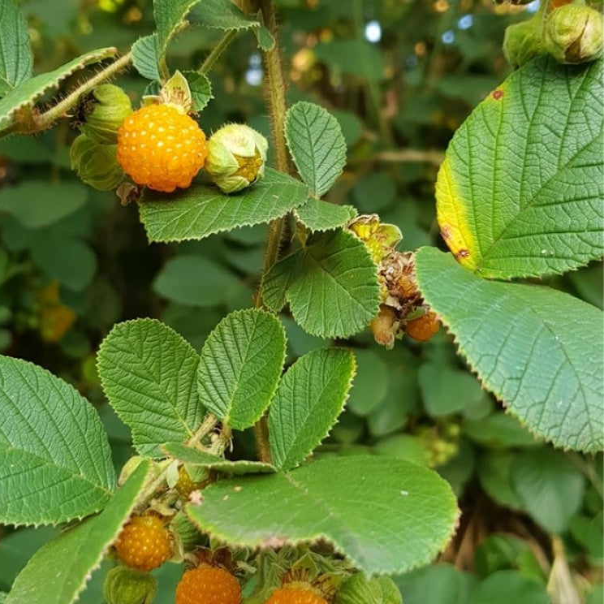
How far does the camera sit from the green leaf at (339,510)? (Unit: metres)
About 0.158 metres.

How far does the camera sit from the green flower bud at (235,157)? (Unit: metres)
About 0.182 metres.

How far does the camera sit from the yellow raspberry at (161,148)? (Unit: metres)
About 0.176 metres.

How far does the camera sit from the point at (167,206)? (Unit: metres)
About 0.185 metres.

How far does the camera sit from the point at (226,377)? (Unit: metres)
About 0.187 metres.

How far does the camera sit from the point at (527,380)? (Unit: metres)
About 0.165 metres.

